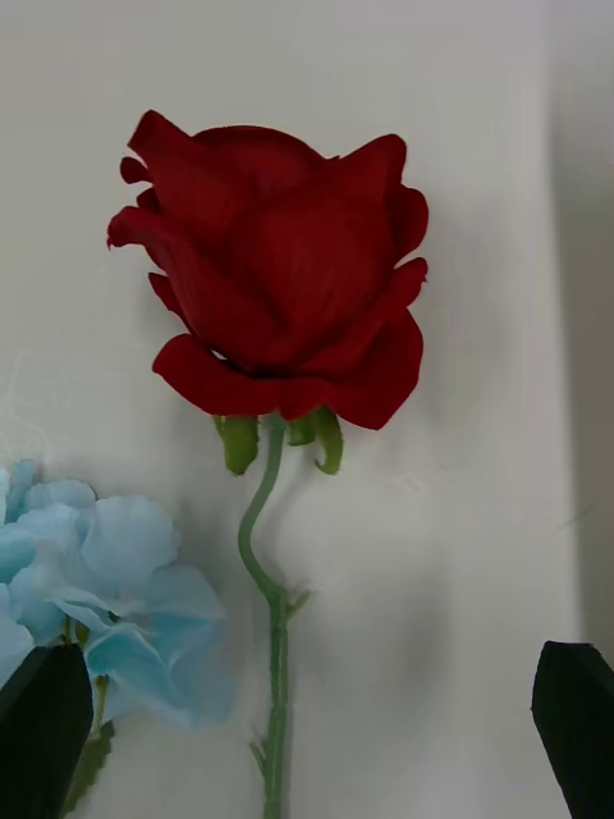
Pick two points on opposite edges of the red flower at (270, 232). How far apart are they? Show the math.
Actual size ~ 6.4 cm
Opposite edges: (252, 415), (281, 131)
Apparent size = sqrt((281 - 252)**2 + (415 - 131)**2) = 285 px
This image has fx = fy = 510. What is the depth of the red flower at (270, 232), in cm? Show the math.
Depth = focal length * actual size / apparent size = 510 * 6.4 / 285 = 11.5 cm
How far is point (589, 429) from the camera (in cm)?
15.3
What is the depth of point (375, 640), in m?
0.167
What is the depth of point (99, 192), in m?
0.178
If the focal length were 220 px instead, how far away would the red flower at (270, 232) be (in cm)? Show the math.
Depth = focal length * actual size / apparent size = 220 * 6.4 / 285 = 4.9 cm
